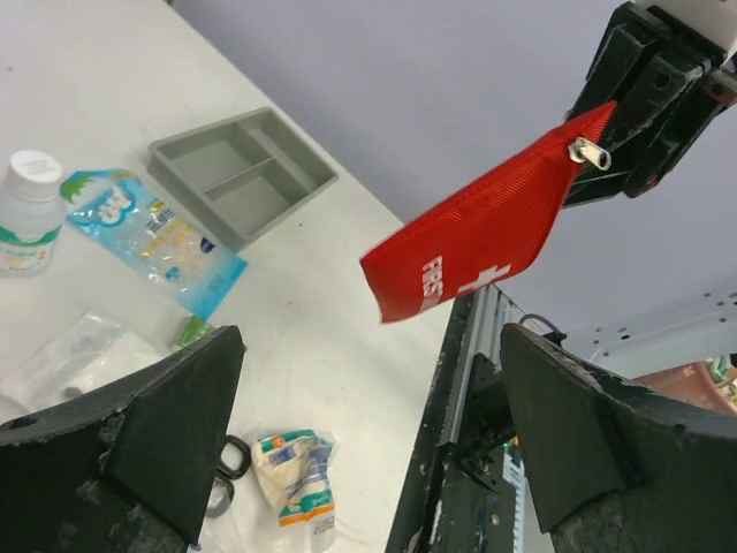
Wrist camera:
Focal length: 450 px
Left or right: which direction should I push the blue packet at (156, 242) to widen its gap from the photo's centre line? Left
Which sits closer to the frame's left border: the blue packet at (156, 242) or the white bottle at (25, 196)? The white bottle
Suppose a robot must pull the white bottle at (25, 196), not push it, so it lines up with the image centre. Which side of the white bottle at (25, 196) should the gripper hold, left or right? Right
